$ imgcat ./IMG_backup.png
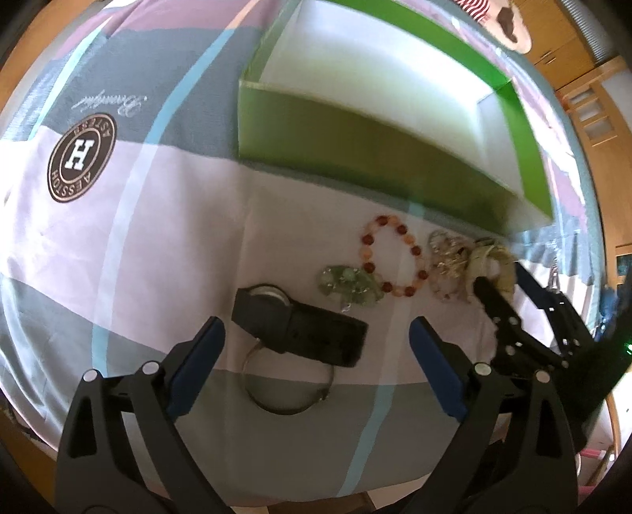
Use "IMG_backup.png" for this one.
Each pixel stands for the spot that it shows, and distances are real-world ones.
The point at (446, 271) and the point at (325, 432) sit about 16.3 cm from each other.
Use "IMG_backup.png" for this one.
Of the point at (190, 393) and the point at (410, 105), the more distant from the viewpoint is the point at (410, 105).
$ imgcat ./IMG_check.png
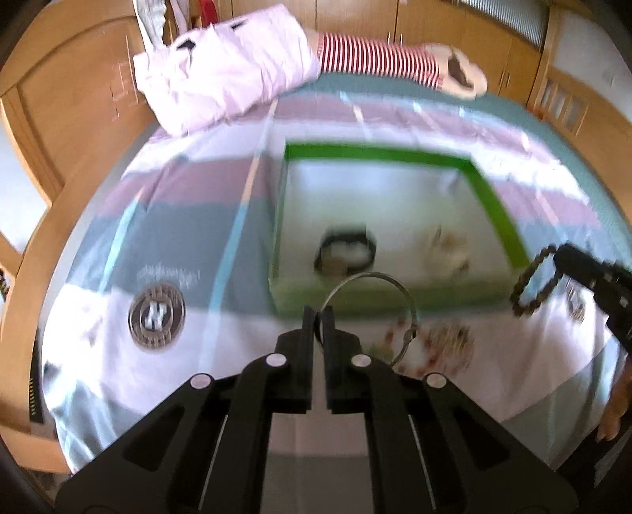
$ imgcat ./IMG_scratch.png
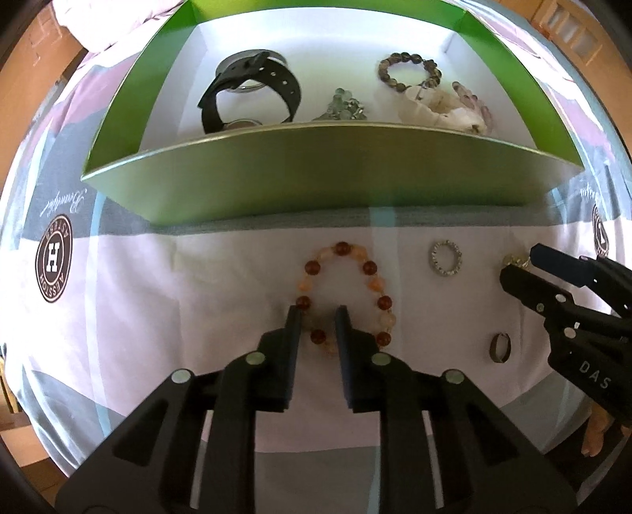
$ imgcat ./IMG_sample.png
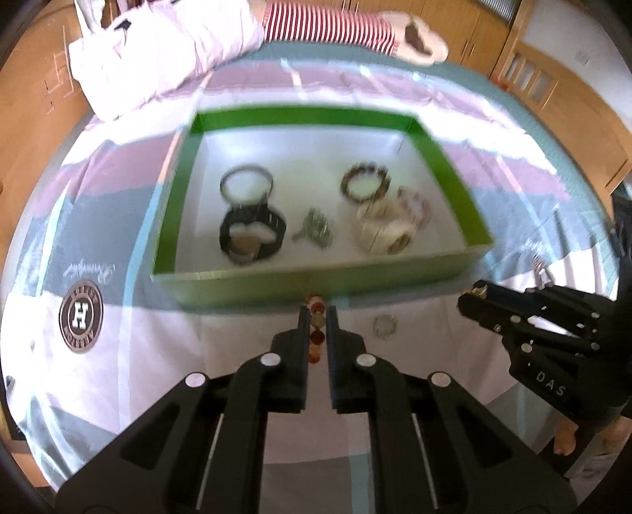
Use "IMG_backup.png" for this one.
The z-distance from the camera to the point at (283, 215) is 15.6 cm.
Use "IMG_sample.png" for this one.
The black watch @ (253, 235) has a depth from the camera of 23.6 cm.
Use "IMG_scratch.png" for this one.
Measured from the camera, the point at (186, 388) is 6.0 cm away.
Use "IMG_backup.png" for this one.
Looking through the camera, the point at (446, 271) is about 18.7 cm away.
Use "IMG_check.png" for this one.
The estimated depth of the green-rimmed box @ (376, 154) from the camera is 31.2 cm.
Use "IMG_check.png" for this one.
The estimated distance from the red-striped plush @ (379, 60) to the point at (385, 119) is 53.6 cm.
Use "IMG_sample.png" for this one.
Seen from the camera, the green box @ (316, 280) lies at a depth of 17.1 cm.
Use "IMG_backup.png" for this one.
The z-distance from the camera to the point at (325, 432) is 14.4 cm.
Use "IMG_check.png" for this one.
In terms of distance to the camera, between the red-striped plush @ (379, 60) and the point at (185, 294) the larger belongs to the red-striped plush @ (379, 60).
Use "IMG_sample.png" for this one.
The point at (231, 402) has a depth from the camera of 5.8 cm.
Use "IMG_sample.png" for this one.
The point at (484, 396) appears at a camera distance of 17.6 cm.
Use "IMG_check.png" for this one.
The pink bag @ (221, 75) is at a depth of 44.0 cm.
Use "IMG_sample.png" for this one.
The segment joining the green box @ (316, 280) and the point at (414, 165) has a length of 22.9 cm.
